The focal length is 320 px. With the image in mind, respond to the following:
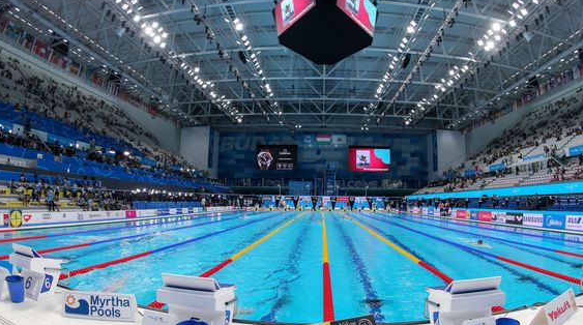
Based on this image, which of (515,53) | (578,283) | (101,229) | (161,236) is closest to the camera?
(578,283)

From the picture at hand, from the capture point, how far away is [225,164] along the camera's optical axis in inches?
1673

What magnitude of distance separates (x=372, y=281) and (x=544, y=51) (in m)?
25.0

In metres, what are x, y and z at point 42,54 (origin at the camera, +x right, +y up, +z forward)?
(-16.66, 7.28, 23.57)

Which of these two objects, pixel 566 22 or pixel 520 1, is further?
pixel 566 22

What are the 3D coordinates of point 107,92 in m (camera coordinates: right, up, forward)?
(-15.82, 6.02, 29.66)

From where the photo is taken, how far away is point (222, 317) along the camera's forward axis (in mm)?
2478

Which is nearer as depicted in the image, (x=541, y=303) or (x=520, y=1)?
(x=541, y=303)

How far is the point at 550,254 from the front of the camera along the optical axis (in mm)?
7146

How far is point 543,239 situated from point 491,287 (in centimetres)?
997

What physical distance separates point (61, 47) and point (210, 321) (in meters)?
27.9

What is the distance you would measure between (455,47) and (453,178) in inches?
697

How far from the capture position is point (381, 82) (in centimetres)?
2432

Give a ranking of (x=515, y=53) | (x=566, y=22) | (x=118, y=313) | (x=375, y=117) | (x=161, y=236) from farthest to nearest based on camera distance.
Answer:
(x=375, y=117) > (x=515, y=53) > (x=566, y=22) > (x=161, y=236) > (x=118, y=313)

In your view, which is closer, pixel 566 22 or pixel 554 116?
pixel 566 22

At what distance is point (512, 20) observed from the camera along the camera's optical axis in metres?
14.9

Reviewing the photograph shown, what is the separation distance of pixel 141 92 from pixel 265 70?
43.8 ft

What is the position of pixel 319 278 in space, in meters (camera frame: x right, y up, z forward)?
(0.47, -1.89, 5.15)

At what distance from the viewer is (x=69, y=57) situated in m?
25.6

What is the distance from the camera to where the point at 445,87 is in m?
23.8

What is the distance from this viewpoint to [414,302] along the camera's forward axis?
3.83m

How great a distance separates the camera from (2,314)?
10.8ft

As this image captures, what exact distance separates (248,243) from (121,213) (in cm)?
1112
